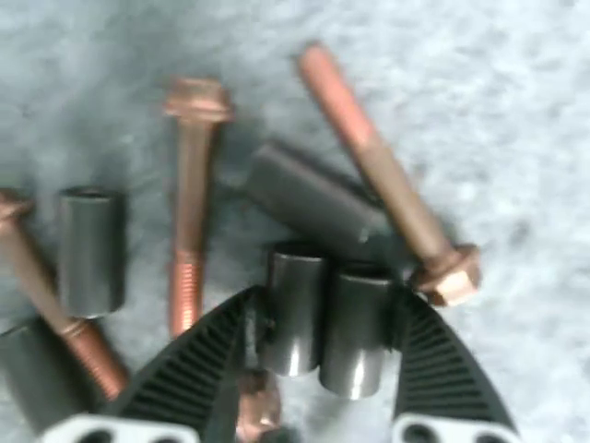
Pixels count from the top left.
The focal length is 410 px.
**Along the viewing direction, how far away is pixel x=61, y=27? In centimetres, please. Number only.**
11.4

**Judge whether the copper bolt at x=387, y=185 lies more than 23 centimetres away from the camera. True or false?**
False.

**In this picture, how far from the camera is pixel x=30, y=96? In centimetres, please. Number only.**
11.8

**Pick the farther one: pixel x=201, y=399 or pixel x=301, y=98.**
pixel x=301, y=98

